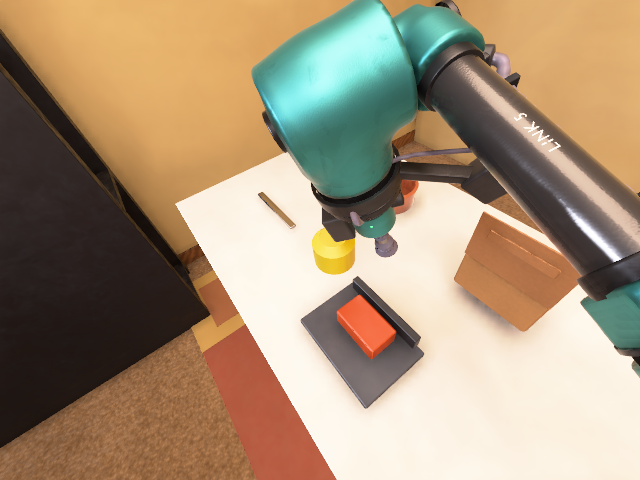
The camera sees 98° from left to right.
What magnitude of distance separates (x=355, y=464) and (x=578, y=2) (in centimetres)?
178.1

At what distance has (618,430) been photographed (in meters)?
0.38

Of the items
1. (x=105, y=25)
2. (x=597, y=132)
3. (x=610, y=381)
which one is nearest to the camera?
(x=610, y=381)

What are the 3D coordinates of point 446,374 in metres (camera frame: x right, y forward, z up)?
(0.203, 0.448, -0.216)

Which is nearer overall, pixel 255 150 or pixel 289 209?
pixel 289 209

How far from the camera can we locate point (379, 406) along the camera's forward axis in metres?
0.43

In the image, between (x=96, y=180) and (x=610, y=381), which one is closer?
(x=610, y=381)

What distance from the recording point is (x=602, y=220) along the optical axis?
3.53 inches

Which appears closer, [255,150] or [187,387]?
[187,387]

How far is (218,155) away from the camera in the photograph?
4.354ft

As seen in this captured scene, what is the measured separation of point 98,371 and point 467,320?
1.38 metres

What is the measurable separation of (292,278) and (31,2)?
1.05 meters

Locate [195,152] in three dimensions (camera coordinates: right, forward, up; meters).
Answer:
(-0.560, 1.256, 0.394)

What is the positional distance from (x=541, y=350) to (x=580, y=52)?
144.5 centimetres

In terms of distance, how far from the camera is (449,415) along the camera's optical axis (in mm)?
412

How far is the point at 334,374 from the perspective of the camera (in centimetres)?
46.5

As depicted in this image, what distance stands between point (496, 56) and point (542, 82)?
1706 mm

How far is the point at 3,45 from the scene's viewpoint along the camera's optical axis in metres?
0.72

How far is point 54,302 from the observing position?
34.25 inches

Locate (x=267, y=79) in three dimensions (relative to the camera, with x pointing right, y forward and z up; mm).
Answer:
(-25, 135, 78)

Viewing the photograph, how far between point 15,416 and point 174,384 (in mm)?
533

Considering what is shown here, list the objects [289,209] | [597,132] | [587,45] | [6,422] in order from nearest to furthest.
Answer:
1. [289,209]
2. [6,422]
3. [587,45]
4. [597,132]

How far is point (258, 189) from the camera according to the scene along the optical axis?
0.82m
